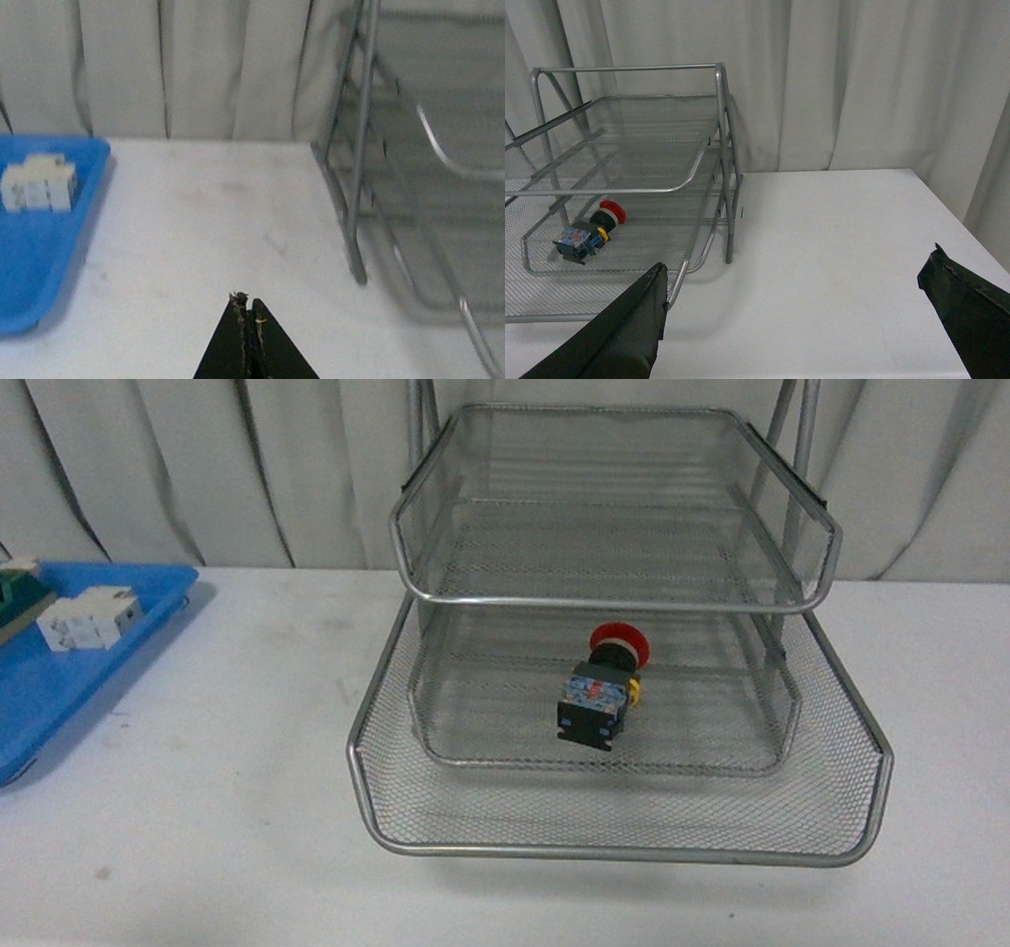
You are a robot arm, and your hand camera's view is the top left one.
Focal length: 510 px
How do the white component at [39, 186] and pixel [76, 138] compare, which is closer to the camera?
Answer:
white component at [39, 186]
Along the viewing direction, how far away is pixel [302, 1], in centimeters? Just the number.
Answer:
61.0
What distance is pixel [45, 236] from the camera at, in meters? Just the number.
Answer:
0.515
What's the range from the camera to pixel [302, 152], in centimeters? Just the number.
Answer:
72.7
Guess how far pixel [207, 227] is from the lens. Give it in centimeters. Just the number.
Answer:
55.6
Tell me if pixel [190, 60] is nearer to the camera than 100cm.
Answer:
Yep.
